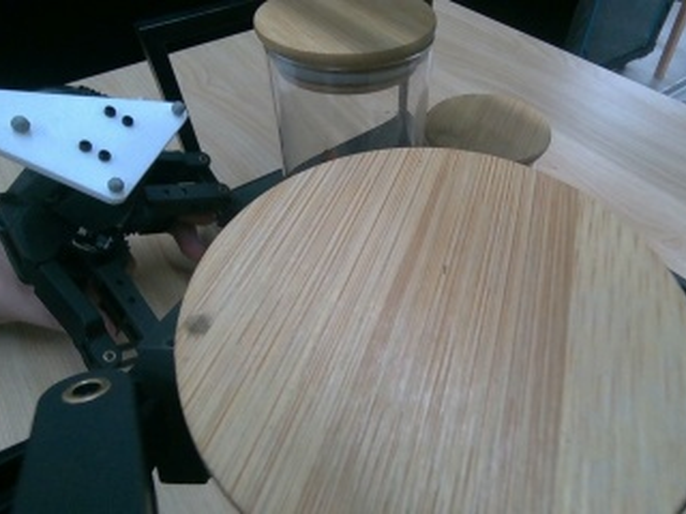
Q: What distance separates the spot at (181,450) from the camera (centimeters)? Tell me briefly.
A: Roughly 7.7 centimetres.
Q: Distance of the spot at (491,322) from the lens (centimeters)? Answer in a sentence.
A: Its depth is about 6.6 centimetres.
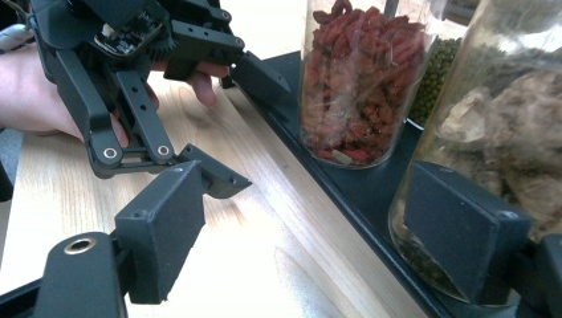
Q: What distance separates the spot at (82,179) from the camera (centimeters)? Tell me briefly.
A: Roughly 18.9 centimetres.
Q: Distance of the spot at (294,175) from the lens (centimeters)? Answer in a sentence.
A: Its depth is about 18.8 centimetres.
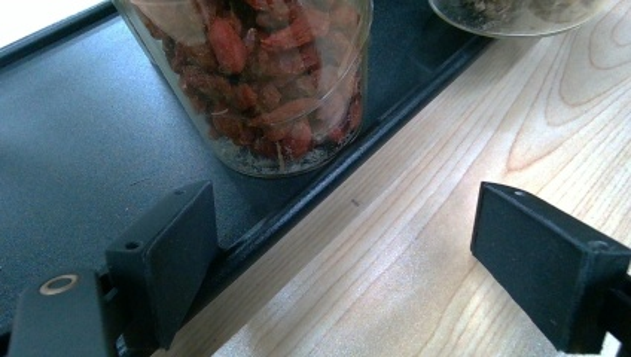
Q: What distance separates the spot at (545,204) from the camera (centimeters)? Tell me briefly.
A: Roughly 7.3 centimetres.
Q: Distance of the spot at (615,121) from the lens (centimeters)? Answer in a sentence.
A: Its depth is about 12.9 centimetres.
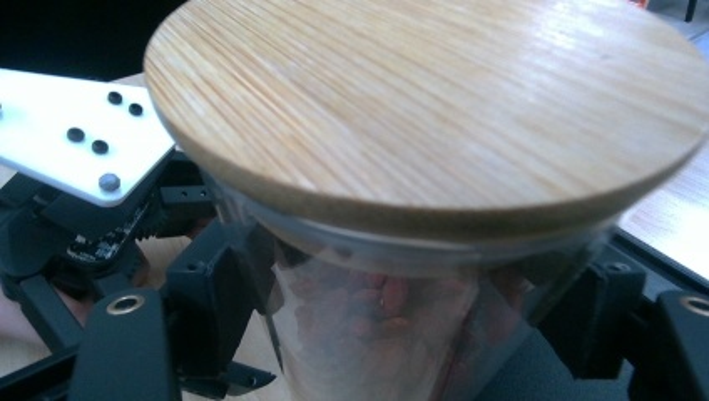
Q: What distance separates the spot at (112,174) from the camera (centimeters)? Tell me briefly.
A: Roughly 12.2 centimetres.
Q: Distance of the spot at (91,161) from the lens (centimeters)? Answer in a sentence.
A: Its depth is about 12.2 centimetres.
